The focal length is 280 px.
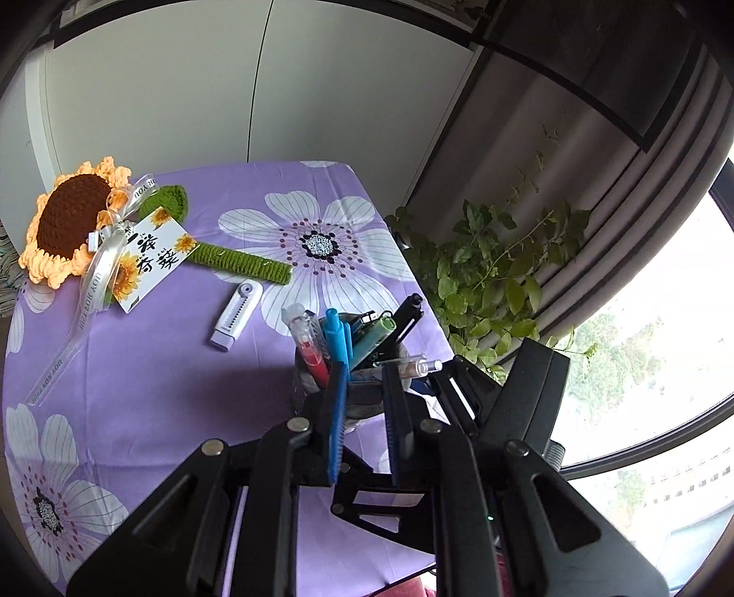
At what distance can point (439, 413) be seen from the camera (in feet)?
0.854

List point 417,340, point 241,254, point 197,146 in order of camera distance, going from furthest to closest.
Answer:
point 197,146 → point 417,340 → point 241,254

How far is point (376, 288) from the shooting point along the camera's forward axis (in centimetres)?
33.1

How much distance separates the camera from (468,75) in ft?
1.815

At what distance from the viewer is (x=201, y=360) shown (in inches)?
8.74

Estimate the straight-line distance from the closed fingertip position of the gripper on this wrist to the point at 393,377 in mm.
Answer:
28

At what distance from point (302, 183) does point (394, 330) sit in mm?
336

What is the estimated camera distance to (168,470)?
0.514 feet

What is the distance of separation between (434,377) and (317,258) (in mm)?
203

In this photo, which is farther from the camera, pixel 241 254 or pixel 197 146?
pixel 197 146

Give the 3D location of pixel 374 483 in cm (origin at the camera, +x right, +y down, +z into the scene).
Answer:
(0.4, 11.0, 14.3)

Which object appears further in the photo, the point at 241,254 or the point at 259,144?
the point at 259,144

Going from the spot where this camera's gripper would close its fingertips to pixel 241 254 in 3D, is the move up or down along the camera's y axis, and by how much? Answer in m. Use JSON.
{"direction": "up", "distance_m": 0.083}

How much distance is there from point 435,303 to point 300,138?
0.512 m

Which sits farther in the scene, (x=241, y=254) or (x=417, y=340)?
(x=417, y=340)

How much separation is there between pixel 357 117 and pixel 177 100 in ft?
1.428

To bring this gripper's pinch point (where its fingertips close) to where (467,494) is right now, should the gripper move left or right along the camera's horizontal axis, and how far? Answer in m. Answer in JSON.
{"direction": "right", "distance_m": 0.022}

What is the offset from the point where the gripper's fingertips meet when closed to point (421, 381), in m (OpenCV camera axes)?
(0.039, 0.025, 0.067)

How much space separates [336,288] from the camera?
12.38 inches

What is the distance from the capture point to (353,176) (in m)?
0.458

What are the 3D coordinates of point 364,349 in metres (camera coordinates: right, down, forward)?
(-0.002, 0.029, 0.164)

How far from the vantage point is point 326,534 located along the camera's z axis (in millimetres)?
170

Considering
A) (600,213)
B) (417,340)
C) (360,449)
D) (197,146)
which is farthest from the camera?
(197,146)

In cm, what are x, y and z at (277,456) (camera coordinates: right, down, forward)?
(-2.4, 4.0, 6.2)

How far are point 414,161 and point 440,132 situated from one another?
0.419ft

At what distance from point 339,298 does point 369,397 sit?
0.575ft

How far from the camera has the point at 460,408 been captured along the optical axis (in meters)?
0.176
